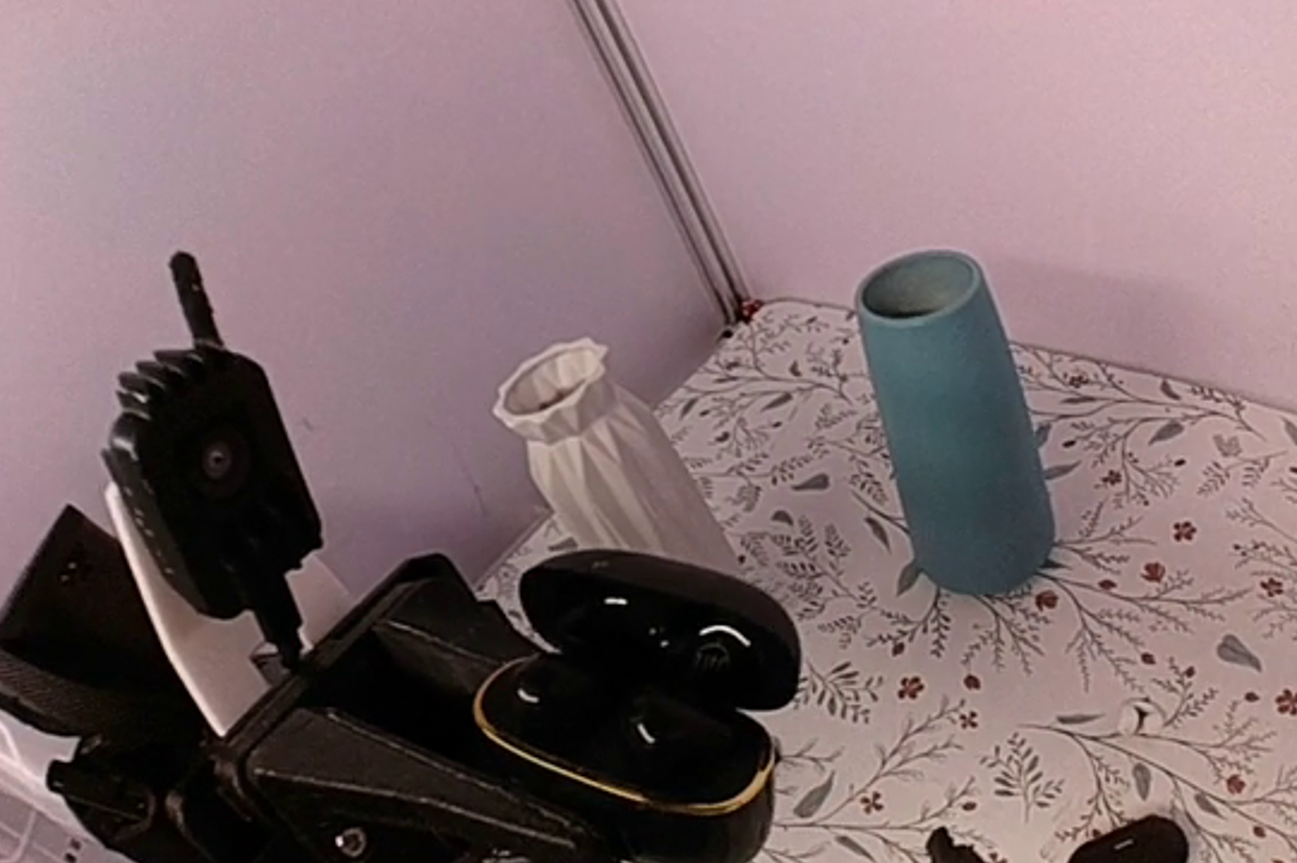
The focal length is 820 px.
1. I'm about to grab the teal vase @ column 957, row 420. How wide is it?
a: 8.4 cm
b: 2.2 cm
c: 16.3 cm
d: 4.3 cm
a
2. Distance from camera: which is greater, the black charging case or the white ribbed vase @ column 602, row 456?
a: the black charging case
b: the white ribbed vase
b
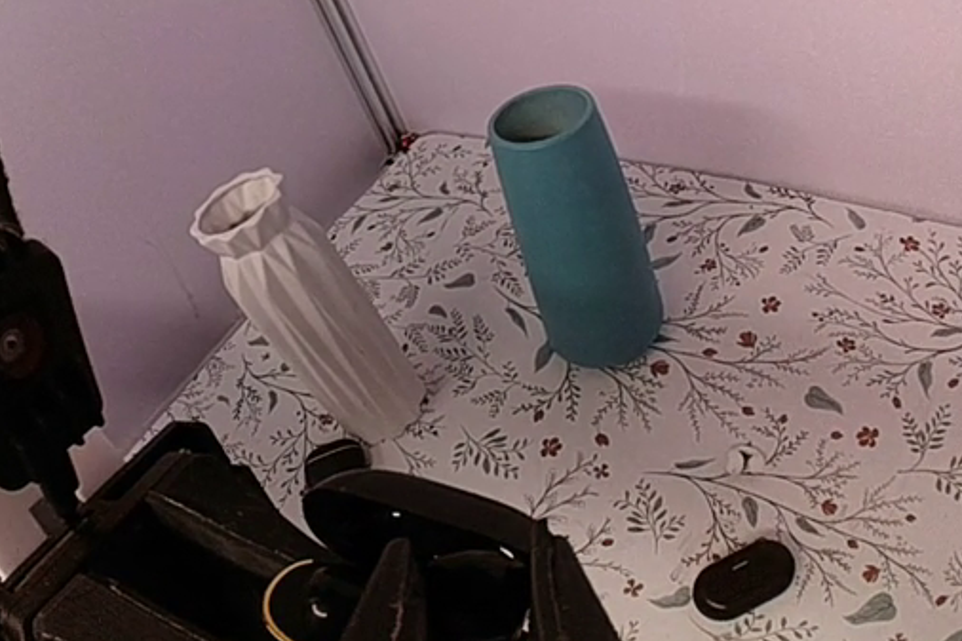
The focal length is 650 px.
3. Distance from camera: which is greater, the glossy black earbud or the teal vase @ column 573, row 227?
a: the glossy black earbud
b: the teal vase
b
